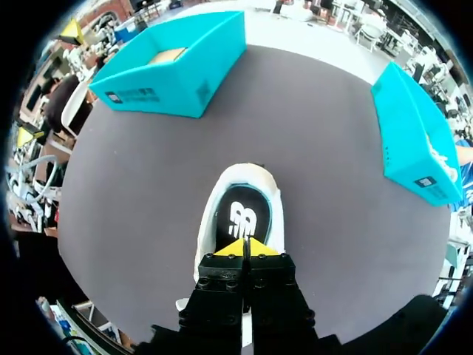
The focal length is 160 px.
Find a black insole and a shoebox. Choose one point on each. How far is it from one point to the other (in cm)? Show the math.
Black insole: pixel (244, 214), depth ≈ 15.2 cm
Shoebox: pixel (170, 70), depth ≈ 15.9 cm
Difference across the image ≈ 21.8 cm
Depth difference = 15.9 - 15.2 = 0.7 cm
Total distance = sqrt(difference across the image^2 + depth difference^2) = sqrt(21.8^2 + 0.7^2) = 21.8 cm
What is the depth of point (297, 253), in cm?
22.1
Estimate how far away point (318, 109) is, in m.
0.281
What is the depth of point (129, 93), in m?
0.223
